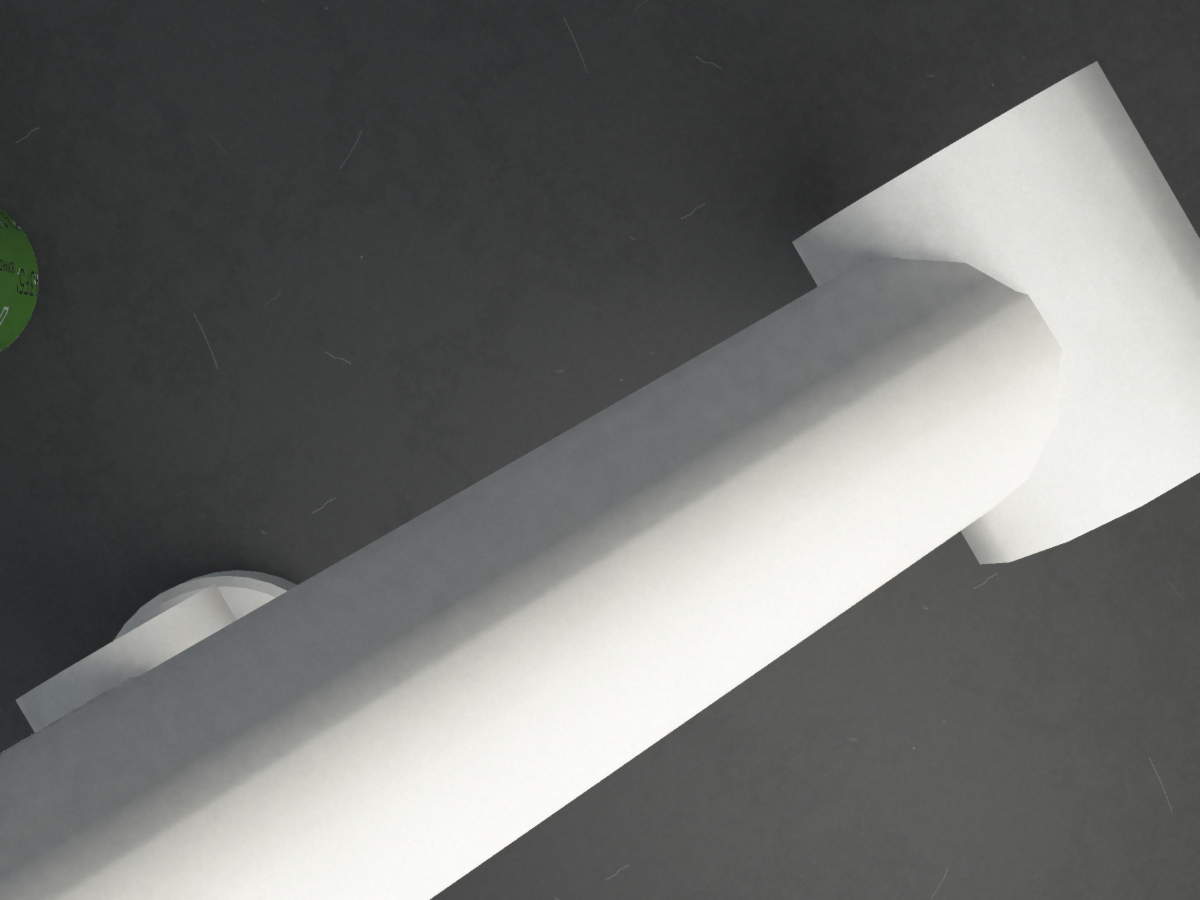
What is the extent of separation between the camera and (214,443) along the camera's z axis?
0.859 meters

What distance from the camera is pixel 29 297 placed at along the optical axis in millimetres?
842

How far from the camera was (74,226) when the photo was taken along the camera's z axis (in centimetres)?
85.6

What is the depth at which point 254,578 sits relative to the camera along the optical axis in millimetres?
831

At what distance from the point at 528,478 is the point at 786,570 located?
0.181ft

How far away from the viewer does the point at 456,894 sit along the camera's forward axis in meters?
0.864

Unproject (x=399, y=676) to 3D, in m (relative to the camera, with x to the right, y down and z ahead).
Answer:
(-0.036, 0.040, 0.356)

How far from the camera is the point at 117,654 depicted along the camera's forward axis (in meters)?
0.695

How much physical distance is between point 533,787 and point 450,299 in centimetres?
50.5

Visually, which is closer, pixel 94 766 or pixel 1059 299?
pixel 94 766

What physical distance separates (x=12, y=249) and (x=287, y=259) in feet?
0.372

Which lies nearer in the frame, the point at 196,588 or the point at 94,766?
the point at 94,766

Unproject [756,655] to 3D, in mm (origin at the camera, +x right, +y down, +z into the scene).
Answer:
(32, 42, 405)

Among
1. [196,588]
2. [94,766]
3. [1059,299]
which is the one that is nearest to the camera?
[94,766]

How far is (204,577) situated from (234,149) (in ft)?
0.603

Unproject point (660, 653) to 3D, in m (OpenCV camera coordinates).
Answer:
(0.012, 0.039, 0.383)

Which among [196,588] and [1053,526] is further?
[196,588]

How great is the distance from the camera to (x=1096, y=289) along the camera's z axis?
440 mm

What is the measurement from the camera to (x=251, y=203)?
33.70 inches

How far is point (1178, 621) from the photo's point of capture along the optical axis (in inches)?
33.88

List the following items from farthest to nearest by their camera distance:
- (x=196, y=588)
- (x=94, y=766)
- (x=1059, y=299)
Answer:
(x=196, y=588) → (x=1059, y=299) → (x=94, y=766)

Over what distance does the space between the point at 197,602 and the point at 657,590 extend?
370 mm

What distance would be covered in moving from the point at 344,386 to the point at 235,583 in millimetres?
98
